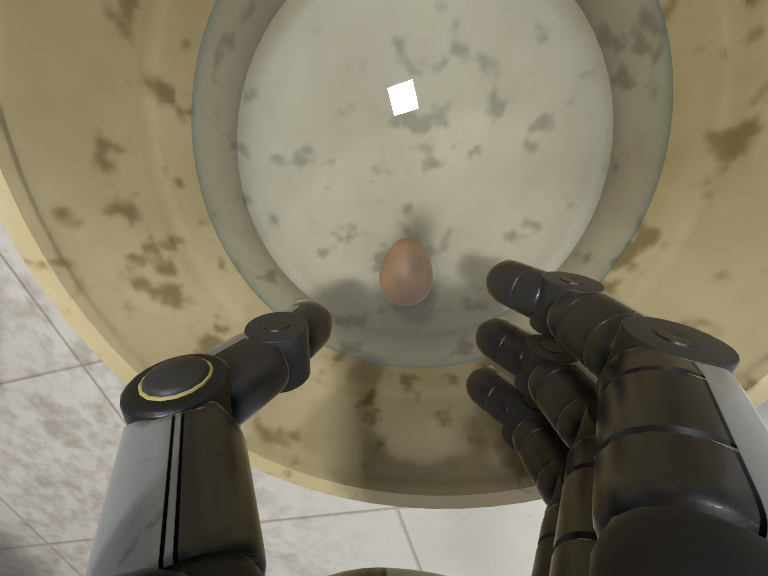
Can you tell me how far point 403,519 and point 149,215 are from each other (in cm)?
45.8

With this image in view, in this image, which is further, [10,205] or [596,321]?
[10,205]

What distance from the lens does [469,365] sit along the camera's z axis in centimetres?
24.5

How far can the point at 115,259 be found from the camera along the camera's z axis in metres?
0.165

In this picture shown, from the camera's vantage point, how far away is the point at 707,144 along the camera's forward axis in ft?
0.532

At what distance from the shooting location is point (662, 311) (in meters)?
0.178

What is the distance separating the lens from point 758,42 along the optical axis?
0.449ft

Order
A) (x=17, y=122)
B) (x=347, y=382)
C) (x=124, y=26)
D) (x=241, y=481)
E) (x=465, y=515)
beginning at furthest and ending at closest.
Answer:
(x=465, y=515) > (x=347, y=382) > (x=124, y=26) > (x=17, y=122) > (x=241, y=481)

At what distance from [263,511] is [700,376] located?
20.86 inches

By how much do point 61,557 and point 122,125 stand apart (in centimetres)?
77.2

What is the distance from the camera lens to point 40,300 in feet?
1.071

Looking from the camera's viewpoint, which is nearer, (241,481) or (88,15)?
(241,481)

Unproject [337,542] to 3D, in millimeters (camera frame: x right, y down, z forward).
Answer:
(-68, 372, 445)

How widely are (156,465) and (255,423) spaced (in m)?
0.131

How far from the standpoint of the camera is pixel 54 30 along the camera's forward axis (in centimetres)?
12.8

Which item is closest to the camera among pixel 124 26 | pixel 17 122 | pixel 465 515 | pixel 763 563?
pixel 763 563

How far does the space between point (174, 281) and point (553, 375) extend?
215mm

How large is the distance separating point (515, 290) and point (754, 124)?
147mm

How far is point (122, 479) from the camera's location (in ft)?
0.220

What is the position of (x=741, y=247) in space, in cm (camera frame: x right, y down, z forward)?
(17.8, -2.0, 15.2)

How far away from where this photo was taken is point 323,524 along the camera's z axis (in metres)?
0.432

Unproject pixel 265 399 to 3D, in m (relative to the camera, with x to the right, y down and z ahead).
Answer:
(-0.044, 0.041, 0.112)

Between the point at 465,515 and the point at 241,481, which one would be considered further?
the point at 465,515
